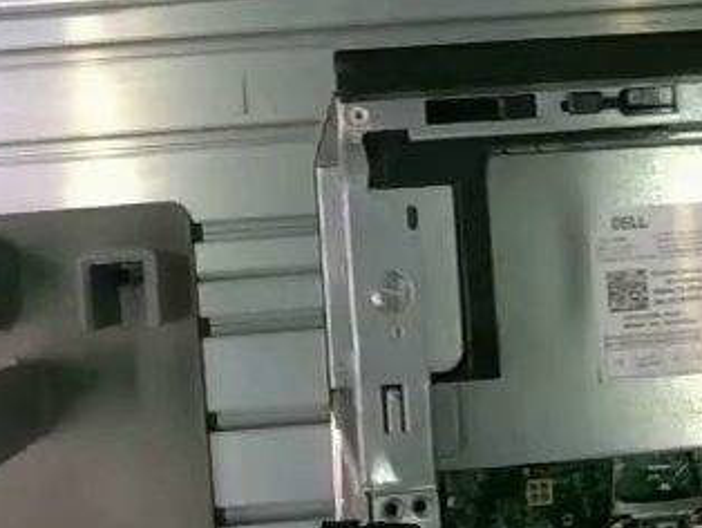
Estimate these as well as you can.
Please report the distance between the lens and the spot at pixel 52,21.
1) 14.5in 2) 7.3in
1
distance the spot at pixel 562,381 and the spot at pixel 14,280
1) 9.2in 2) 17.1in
1
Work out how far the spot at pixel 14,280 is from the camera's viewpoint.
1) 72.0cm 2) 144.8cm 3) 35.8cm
3
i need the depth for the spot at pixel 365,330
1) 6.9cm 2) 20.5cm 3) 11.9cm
2
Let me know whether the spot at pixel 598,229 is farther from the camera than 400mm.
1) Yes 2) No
2
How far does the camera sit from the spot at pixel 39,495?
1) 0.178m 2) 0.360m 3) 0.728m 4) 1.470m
2
